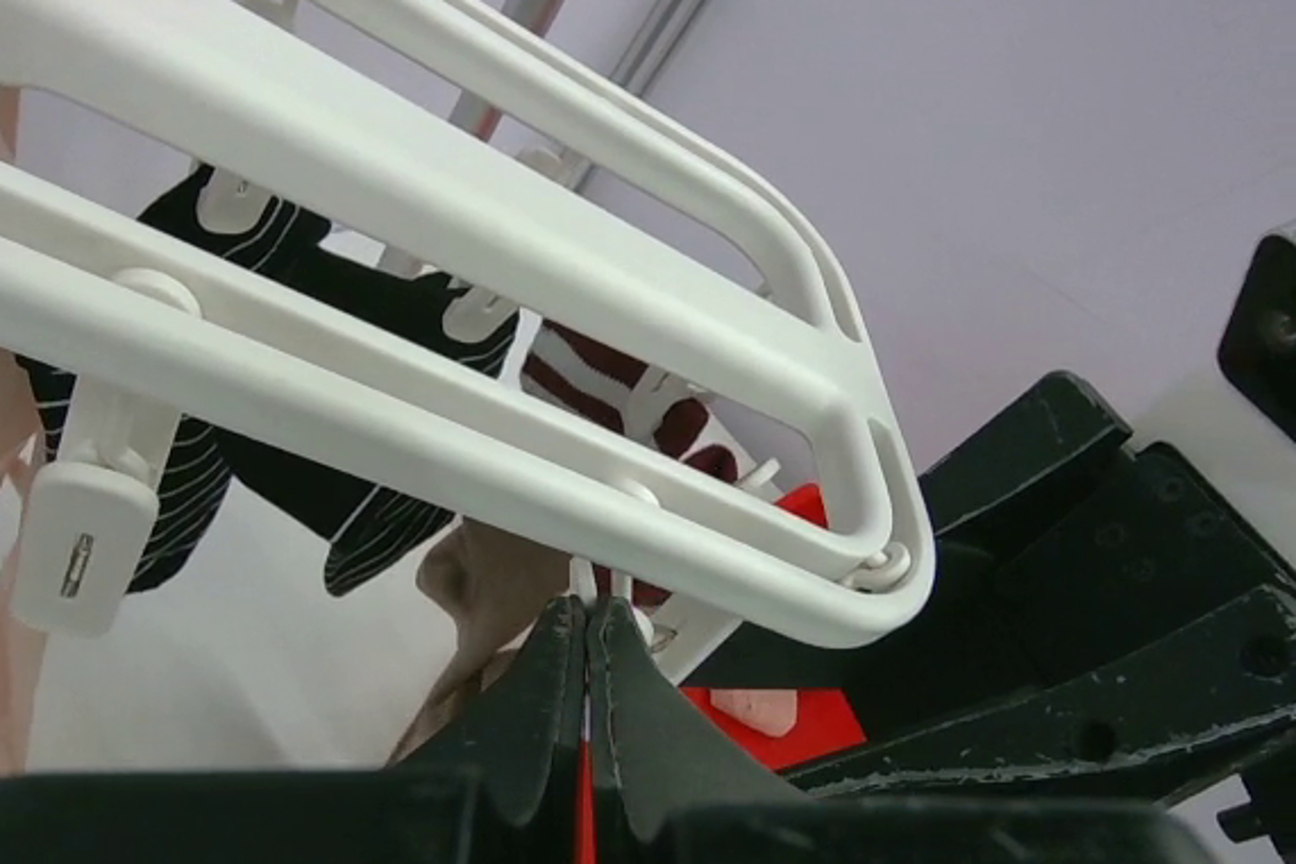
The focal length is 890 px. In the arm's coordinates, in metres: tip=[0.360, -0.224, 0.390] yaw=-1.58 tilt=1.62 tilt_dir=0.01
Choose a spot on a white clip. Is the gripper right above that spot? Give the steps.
White clip: at (94, 504)
Spot straight below the gripper: (586, 621)
Gap right in the image ≈ -0.077 m
Gap up in the image ≈ 0.000 m
Image right, in the arm's axes = (cos(yaw), sin(yaw)) = (cos(-1.58), sin(-1.58)) = (-0.009, -1.000)
Image up, in the arm's axes = (-sin(yaw), cos(yaw)) = (1.000, -0.009)
Move = gap right · image right + gap up · image up = -0.077 · (-0.009, -1.000) + 0.000 · (1.000, -0.009) = (0.001, 0.077) m
Target = tip + move = (0.360, -0.224) + (0.001, 0.077) = (0.361, -0.147) m
Distance to move = √(0.001² + 0.077²) = 0.077 m
Lined up (within 0.02 m)? 0.077 ≥ 0.02, so no
